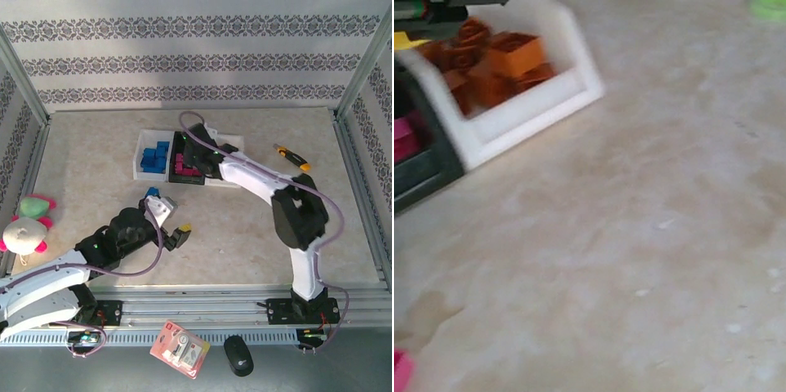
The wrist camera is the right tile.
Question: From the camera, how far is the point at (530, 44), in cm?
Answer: 35.4 centimetres

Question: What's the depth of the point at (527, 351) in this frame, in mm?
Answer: 272 millimetres

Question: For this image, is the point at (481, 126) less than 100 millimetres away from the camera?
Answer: no

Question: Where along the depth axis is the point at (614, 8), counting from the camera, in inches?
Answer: 19.6 inches

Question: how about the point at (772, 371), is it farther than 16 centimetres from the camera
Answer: yes

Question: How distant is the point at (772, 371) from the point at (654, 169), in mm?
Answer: 154 millimetres

